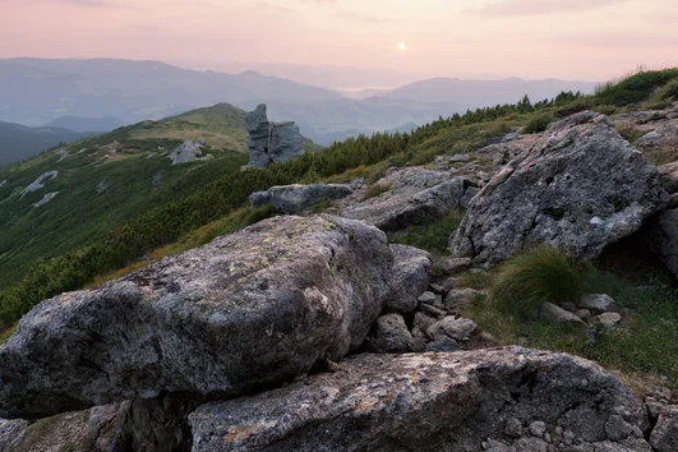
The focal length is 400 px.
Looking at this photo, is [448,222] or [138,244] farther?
[138,244]

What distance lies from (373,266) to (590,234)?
445 cm

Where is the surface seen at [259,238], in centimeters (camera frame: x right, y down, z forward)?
(-142, 21, 717)

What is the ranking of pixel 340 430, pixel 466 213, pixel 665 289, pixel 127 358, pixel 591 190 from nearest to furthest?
pixel 340 430, pixel 127 358, pixel 665 289, pixel 591 190, pixel 466 213

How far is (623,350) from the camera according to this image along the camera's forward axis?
594 cm

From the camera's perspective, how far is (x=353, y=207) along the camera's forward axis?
15.6 metres

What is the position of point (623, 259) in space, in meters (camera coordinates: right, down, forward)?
(5.72, 0.67, 8.14)

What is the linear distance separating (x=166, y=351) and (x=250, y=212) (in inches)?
668

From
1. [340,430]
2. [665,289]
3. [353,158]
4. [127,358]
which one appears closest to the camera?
[340,430]

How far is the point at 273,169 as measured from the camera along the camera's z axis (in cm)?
3313

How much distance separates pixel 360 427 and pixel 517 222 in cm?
664

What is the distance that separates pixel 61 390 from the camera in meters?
6.39

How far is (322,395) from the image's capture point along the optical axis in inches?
196

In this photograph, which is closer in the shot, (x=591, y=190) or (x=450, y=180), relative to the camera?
(x=591, y=190)

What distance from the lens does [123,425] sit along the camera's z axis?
23.4ft

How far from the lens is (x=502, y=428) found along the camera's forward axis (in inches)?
195

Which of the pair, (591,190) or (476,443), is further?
(591,190)

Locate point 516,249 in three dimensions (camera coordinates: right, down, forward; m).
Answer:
(3.97, 0.52, 9.04)

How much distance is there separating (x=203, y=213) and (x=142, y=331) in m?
26.5

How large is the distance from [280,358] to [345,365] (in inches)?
47.7

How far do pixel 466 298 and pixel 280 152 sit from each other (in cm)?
6514

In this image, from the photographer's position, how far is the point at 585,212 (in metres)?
8.43

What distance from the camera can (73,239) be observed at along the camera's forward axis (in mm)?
61548
